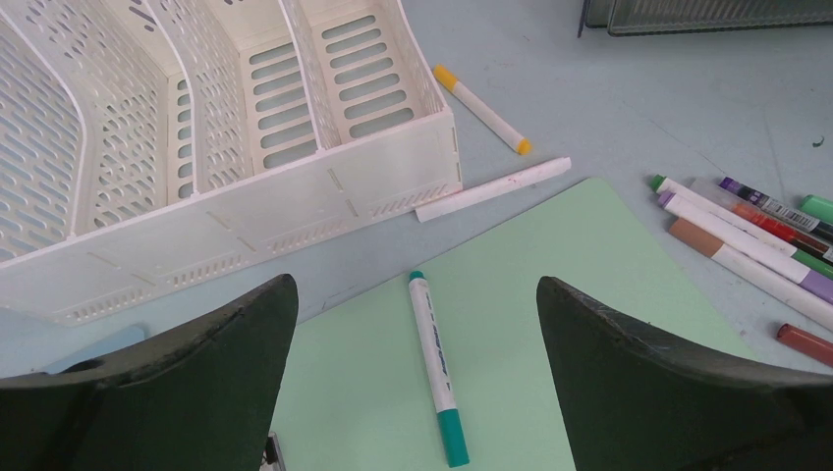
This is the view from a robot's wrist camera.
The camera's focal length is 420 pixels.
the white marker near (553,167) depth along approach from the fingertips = 0.16m
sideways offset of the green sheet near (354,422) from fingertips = 0.04m to the left
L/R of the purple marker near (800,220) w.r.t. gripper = right
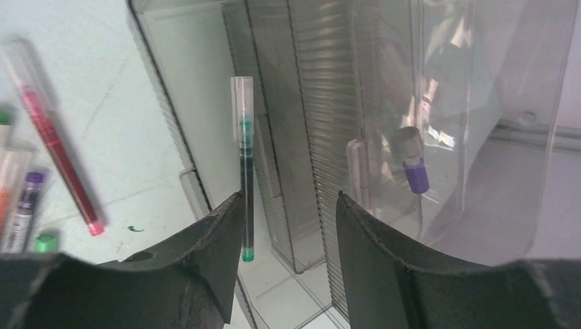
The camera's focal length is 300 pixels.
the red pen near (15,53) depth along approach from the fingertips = 0.09m
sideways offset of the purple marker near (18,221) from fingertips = 0.19m to the left
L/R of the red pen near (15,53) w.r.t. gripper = left
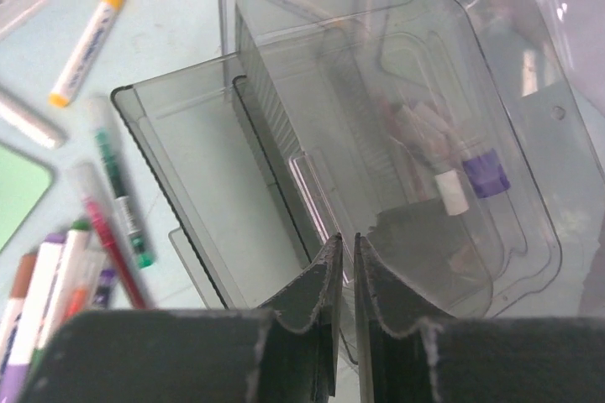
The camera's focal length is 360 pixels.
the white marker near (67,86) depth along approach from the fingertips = 0.16m
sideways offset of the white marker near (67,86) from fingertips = 0.22m to the left
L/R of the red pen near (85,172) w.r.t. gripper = left
